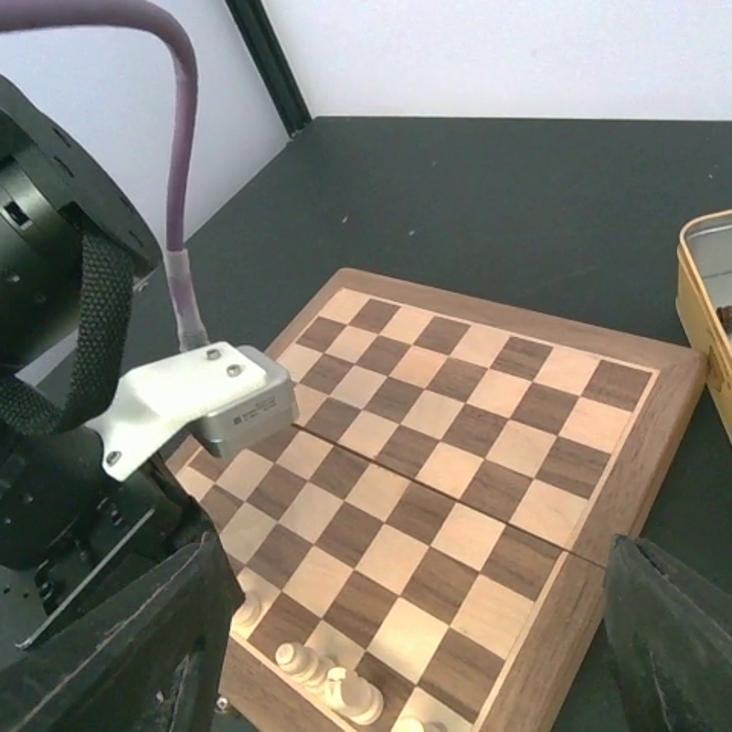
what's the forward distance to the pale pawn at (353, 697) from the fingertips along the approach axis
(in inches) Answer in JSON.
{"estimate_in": 3.6}
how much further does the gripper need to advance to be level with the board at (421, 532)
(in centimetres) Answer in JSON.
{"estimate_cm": 17.6}
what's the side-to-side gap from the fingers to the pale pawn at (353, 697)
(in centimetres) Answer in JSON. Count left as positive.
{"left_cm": 2.4}
